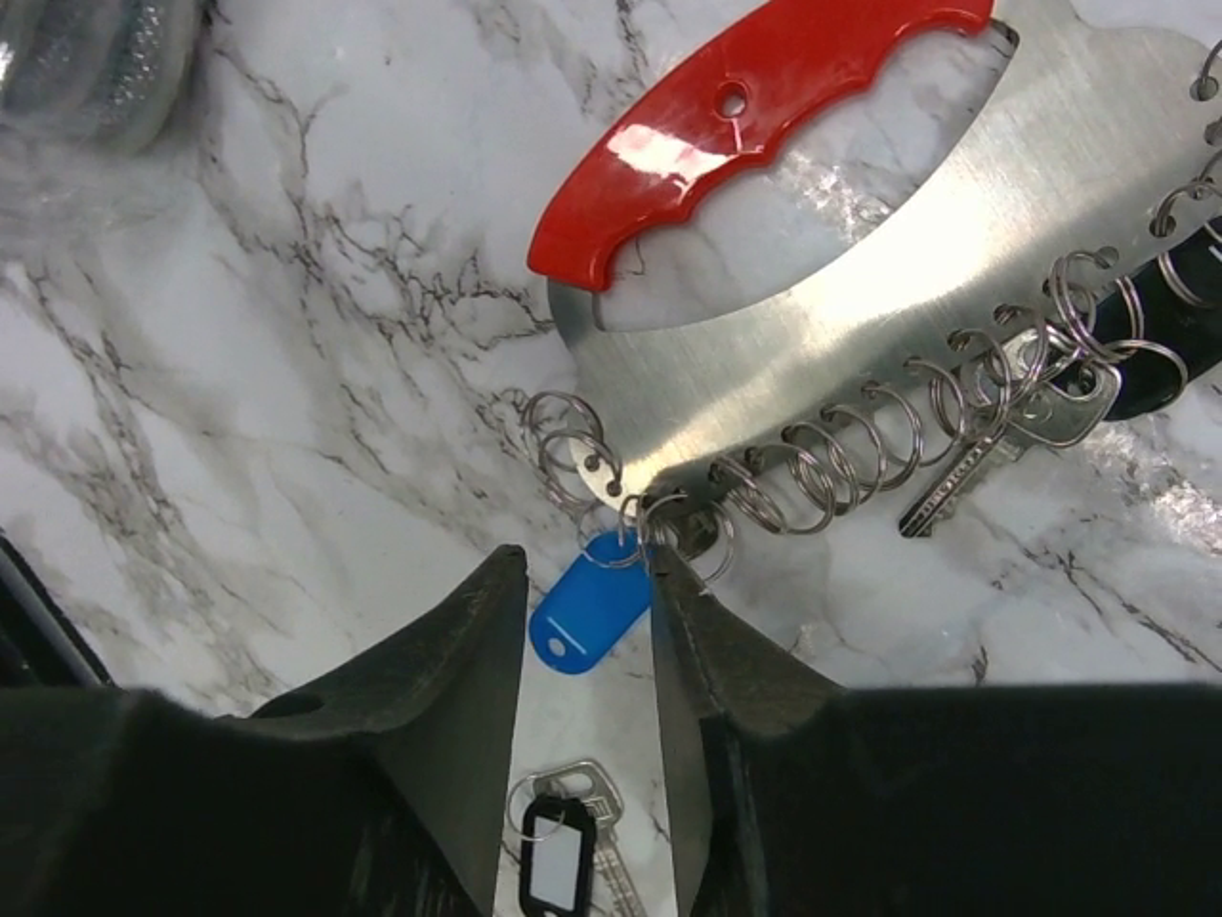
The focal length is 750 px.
Ranked by vertical place in the image, with rank 1 nearest the top edge, which of the silver key at (x=604, y=801) or the blue-headed key tag at (x=596, y=602) has the higher-numbered rank?
A. the silver key B. the blue-headed key tag

A

If the photo were read like a map with north at the top, which of the silver key at (x=604, y=801) or the blue-headed key tag at (x=596, y=602) would be further north?
A. the silver key B. the blue-headed key tag

B

